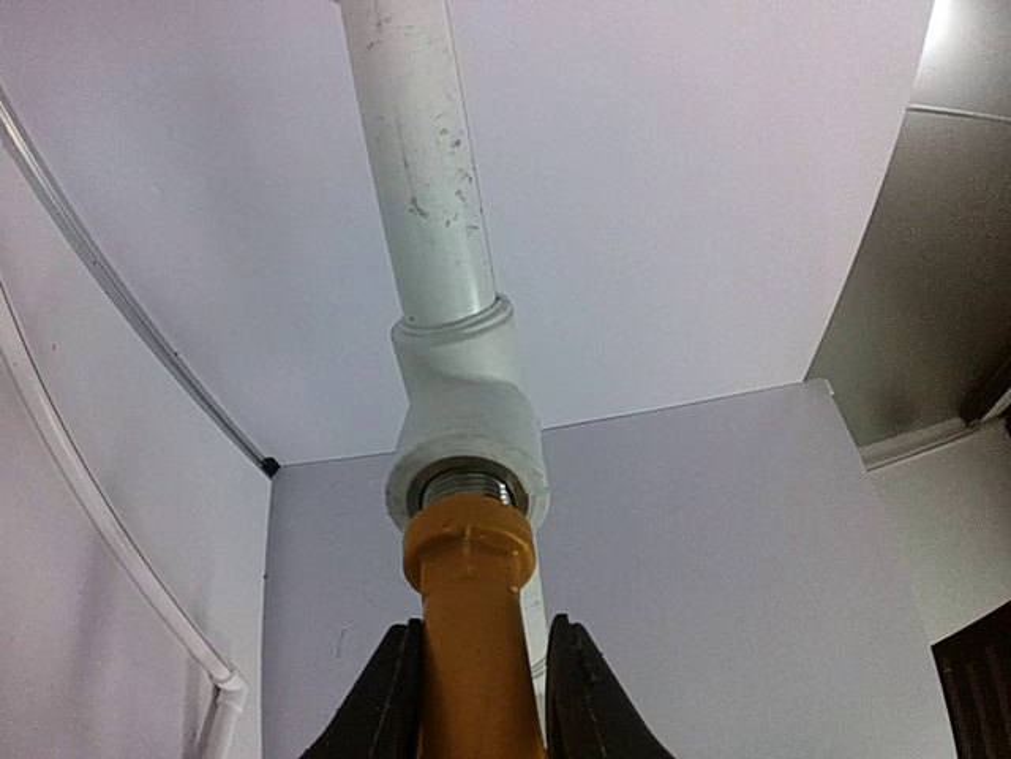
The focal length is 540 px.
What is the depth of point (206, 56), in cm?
35.0
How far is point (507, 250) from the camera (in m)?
0.572
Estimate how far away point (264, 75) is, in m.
0.376
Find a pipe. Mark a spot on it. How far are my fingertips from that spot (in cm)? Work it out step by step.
Where the fingertips would meet: at (493, 642), depth ≈ 9.4 cm
Pipe: at (402, 51), depth ≈ 10.4 cm
Ahead = object depth − fingertip depth = 10.4 − 9.4 = 1.0 cm
Right of the fingertips ≈ -2.0 cm
Down from the fingertips ≈ -12.3 cm
Straight-line distance = √(ahead² + right² + down²) = √(1.0² + (-2.0)² + (-12.3)²) = 12.5 cm
